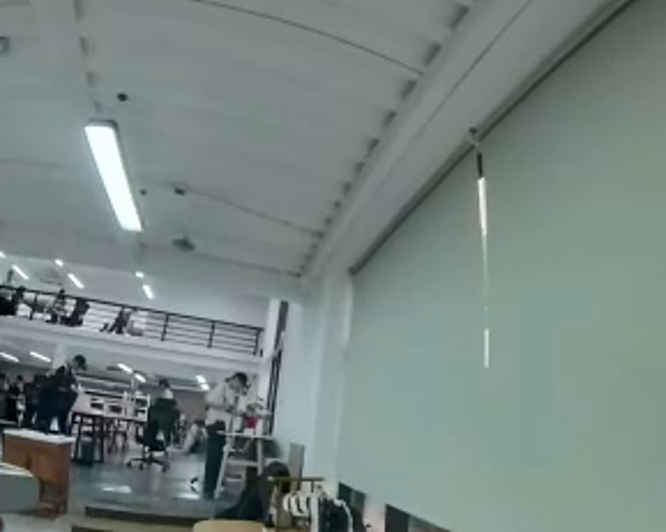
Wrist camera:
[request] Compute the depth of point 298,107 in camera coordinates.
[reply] It's 2.141 m away.
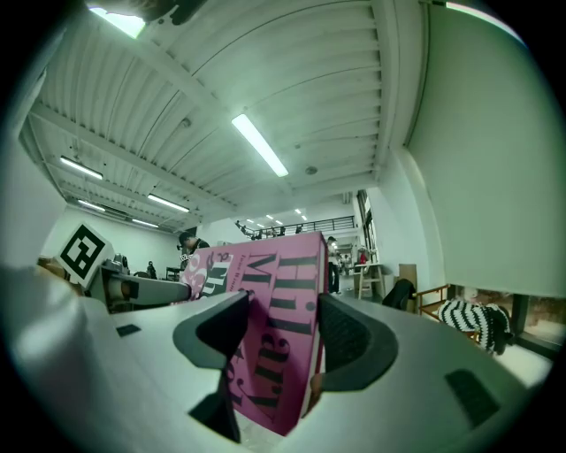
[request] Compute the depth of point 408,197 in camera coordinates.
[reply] It's 1.379 m away.
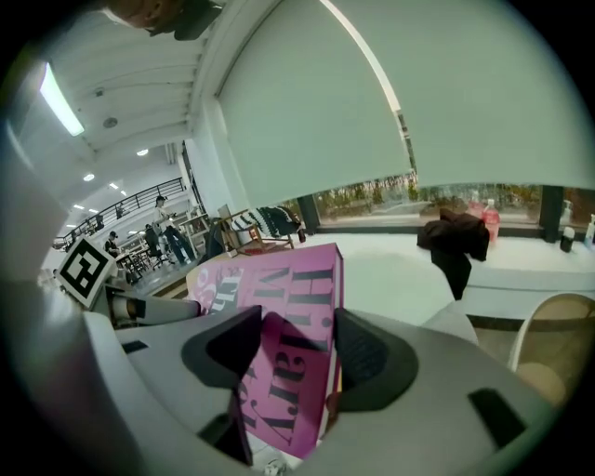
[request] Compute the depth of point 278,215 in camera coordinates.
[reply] It's 0.947 m away.
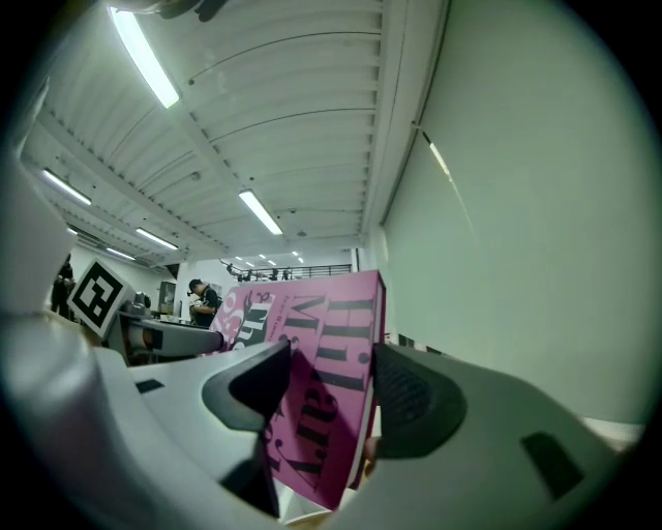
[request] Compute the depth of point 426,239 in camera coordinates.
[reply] It's 1.235 m away.
